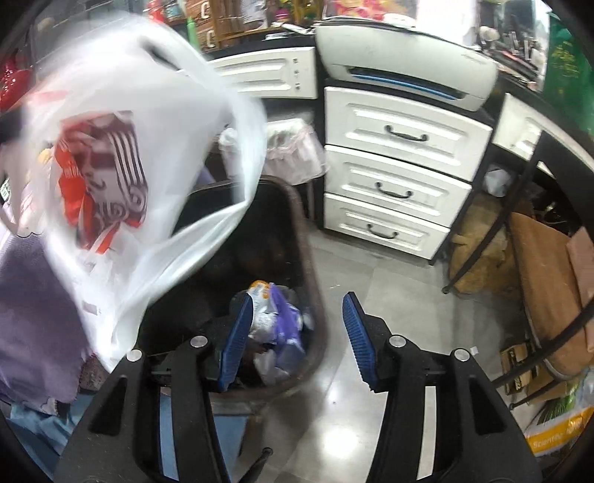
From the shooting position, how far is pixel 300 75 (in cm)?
46.4

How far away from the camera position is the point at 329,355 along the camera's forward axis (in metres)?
0.64

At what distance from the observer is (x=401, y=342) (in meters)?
0.07

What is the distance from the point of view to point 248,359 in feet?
1.06

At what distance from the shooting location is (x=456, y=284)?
0.66 m

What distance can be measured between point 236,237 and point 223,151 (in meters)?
0.46

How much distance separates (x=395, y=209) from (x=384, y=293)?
0.978 feet

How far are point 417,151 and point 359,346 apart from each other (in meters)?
0.56

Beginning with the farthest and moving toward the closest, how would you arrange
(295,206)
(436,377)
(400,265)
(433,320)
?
(400,265), (433,320), (295,206), (436,377)

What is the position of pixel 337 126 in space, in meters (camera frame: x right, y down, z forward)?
(0.106, -0.301, 0.549)

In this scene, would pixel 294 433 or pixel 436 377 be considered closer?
pixel 436 377

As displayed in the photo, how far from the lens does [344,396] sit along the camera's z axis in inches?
21.94

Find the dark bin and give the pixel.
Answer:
[293, 237]

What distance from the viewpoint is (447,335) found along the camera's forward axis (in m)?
0.62

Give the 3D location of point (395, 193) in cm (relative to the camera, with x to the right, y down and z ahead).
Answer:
(28.3, -13.6, 60.8)

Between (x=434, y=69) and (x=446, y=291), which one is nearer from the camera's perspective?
(x=434, y=69)

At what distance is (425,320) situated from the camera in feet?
2.19

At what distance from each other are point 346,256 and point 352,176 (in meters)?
0.33
